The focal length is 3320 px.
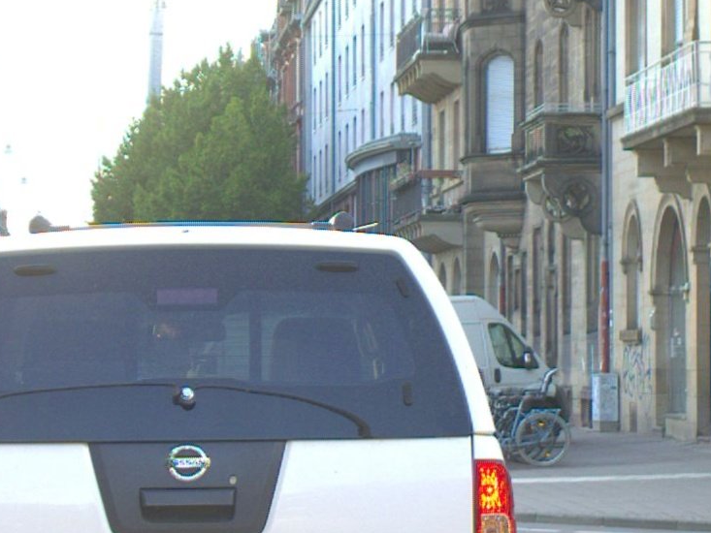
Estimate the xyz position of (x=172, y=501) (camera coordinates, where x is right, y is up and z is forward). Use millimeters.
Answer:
(-461, -588, 8359)

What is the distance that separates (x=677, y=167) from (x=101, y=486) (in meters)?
40.8

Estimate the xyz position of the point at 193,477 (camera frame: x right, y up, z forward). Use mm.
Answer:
(-409, -529, 8379)

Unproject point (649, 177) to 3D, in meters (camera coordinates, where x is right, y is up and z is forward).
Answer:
(4.87, 1.45, 55.58)

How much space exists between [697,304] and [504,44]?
1749 centimetres

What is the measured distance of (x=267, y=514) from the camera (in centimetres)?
835

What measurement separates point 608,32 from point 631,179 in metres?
4.19

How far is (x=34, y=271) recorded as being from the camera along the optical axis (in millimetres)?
8617

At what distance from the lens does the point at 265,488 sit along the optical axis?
329 inches

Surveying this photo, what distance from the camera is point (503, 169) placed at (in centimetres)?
6866

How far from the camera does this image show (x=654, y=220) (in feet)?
181

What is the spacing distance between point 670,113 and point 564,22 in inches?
748

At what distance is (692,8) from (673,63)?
130 inches

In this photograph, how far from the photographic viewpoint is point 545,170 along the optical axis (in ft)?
222

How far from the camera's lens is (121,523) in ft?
27.4

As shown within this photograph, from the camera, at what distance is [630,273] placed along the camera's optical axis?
59.5 metres

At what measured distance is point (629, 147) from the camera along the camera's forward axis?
57491 millimetres

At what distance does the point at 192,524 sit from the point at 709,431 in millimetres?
41791
